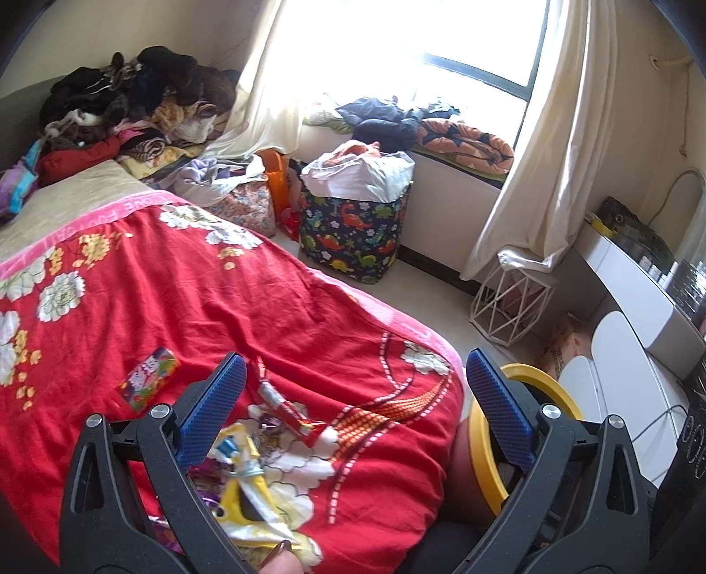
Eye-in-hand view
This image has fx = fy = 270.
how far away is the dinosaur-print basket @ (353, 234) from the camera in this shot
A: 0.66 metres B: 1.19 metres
B
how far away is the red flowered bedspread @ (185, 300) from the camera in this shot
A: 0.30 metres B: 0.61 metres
A
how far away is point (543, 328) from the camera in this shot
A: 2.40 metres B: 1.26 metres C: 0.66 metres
B
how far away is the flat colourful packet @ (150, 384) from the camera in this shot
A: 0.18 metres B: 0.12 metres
A
